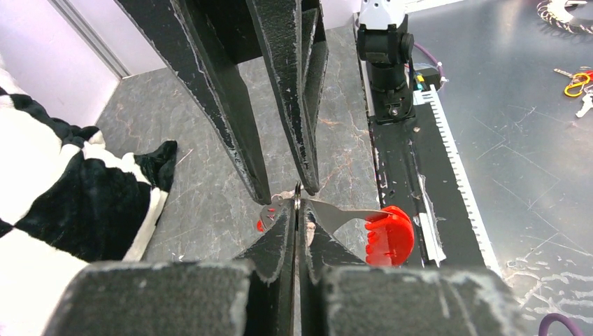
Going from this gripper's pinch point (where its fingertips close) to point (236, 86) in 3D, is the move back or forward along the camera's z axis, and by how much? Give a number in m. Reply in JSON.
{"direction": "back", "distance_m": 0.020}

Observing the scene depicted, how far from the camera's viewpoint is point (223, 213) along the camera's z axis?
528 millimetres

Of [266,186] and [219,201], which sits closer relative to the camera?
[266,186]

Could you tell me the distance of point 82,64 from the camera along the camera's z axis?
827mm

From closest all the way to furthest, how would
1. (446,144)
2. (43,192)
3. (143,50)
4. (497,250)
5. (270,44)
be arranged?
(270,44) < (497,250) < (43,192) < (446,144) < (143,50)

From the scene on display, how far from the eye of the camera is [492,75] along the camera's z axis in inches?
21.82

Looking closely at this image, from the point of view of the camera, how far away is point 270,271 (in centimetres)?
6.9

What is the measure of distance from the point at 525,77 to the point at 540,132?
0.130m

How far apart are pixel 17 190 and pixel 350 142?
0.495 m

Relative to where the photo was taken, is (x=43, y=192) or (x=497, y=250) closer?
(x=497, y=250)

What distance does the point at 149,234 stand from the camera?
1.724 ft

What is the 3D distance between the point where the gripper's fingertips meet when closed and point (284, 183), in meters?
0.385

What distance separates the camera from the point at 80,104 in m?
0.805

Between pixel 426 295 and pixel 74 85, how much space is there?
1.008m

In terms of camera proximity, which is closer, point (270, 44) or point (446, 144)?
point (270, 44)

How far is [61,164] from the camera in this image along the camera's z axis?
0.445m

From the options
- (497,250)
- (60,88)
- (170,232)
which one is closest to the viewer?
(497,250)

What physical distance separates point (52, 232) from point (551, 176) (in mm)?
688

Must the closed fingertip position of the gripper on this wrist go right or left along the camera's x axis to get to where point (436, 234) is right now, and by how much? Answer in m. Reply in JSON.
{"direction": "right", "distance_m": 0.188}

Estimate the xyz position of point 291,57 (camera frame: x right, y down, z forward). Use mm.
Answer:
(-3, -38, 104)

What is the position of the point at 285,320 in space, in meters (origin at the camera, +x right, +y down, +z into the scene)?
(-0.003, 0.030, 0.059)

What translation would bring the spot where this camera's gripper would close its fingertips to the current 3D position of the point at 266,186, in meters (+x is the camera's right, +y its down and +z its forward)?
(-0.013, -0.011, -0.017)

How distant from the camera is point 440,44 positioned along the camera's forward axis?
0.640 m

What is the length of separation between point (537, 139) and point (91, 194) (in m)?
0.675

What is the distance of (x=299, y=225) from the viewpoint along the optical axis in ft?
0.363

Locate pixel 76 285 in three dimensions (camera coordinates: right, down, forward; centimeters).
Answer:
(-2.5, 1.3, 3.3)

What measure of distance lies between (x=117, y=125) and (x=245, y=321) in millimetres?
886
